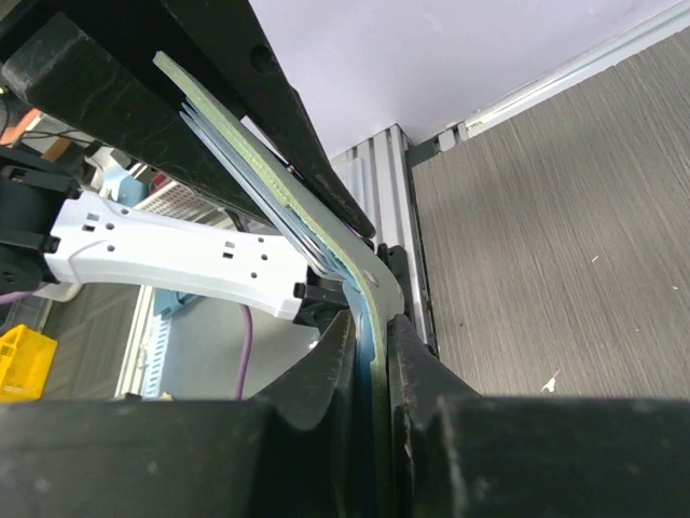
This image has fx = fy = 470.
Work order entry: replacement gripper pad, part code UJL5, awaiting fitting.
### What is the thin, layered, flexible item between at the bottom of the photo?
It is between the two dark gripper jaws.

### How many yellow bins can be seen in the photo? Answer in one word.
One

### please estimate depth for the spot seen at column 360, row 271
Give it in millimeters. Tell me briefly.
Depth: 116 millimeters.

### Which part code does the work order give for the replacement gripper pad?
The part code given is UJL5.

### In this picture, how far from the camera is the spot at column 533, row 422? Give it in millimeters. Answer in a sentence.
The camera is 32 millimeters from the spot at column 533, row 422.

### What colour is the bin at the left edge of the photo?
The bin at the left edge is yellow.

